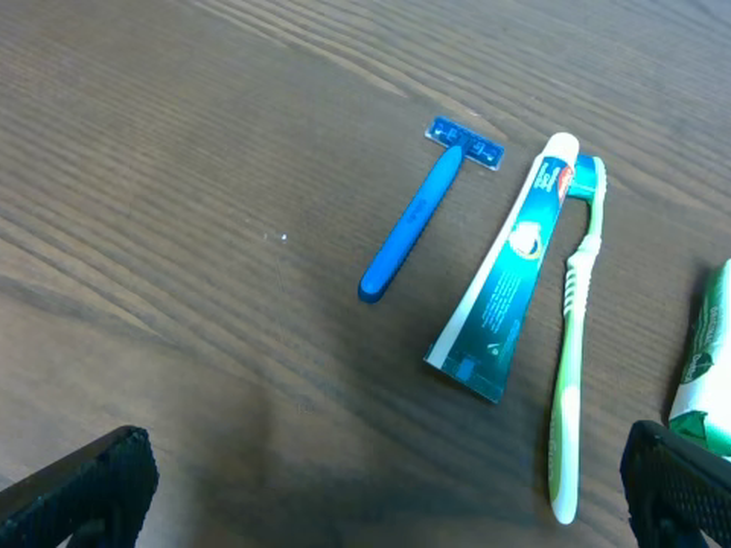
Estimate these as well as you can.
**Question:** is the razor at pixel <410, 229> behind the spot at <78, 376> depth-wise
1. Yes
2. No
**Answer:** 1. Yes

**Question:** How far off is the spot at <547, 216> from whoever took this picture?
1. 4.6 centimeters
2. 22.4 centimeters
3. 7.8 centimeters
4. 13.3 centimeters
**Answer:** 2. 22.4 centimeters

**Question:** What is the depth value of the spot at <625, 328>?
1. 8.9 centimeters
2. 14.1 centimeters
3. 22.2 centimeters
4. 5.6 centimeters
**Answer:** 3. 22.2 centimeters

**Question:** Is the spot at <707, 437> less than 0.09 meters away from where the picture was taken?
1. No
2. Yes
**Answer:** 1. No

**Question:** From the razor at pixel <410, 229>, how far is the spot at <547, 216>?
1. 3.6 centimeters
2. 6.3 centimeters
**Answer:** 2. 6.3 centimeters

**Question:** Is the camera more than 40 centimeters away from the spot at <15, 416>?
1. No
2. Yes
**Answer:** 1. No

